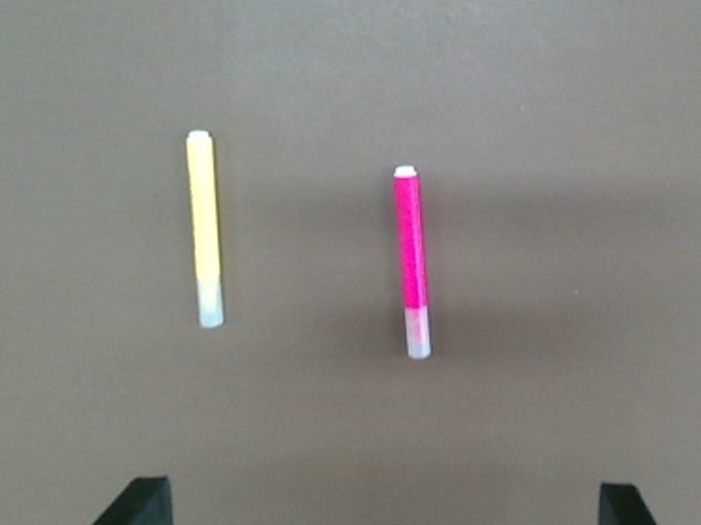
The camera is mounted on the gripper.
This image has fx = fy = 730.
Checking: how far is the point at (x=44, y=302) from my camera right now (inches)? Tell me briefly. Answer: The distance from the camera to the point at (x=44, y=302) is 20.9 in.
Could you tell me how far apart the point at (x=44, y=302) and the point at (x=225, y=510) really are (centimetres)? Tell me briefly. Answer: The point at (x=44, y=302) and the point at (x=225, y=510) are 19.8 cm apart.
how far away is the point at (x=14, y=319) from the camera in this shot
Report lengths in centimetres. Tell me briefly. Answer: Looking through the camera, the point at (x=14, y=319) is about 53.6 cm away.
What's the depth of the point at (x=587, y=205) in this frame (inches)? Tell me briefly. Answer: Seen from the camera, the point at (x=587, y=205) lies at a depth of 18.9 in.
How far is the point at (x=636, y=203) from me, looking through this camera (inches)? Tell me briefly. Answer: The point at (x=636, y=203) lies at roughly 18.7 in from the camera.
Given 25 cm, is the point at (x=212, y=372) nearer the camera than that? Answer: no
